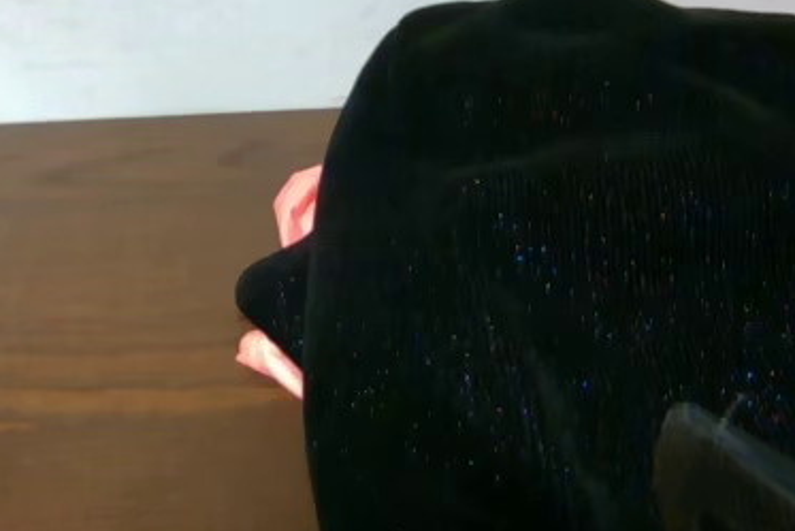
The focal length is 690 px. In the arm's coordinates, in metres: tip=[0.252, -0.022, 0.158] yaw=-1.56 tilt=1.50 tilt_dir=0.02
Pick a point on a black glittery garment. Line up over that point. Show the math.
Black glittery garment: at (657, 214)
Spot straight below the gripper: below the picture
Gap right in the picture ≈ 0.118 m
Gap up in the picture ≈ 0.145 m
Picture right, in the arm's axes = (cos(yaw), sin(yaw)) = (cos(-1.56), sin(-1.56)) = (0.011, -1.000)
Picture up, in the arm's axes = (-sin(yaw), cos(yaw)) = (1.000, 0.011)
Move = gap right × picture right + gap up × picture up = 0.118 × (0.011, -1.000) + 0.145 × (1.000, 0.011) = (0.146, -0.116) m
Goal = tip + move = (0.252, -0.022) + (0.146, -0.116) = (0.398, -0.138) m
Length of the move = √(0.146² + (-0.116)²) = 0.186 m
Lined up to begin with (within 0.02 m)? 0.186 ≥ 0.02, so no
